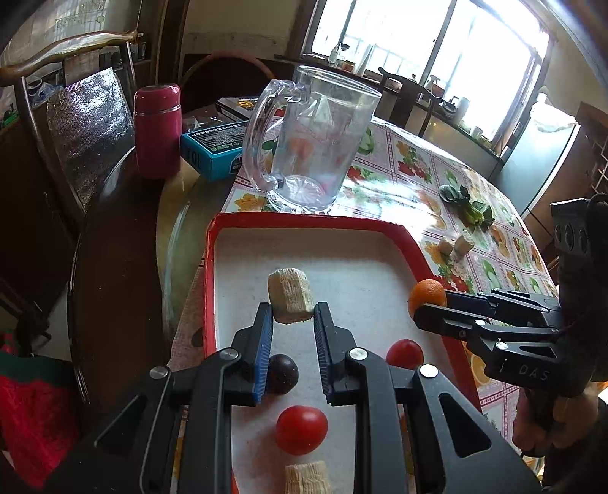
Determine if the smaller pale chunk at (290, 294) sits right or left of the orange at (427, 290) in the picture.
Left.
Is the 2 inches opening of the gripper too small for the smaller pale chunk? Return a boolean.
False
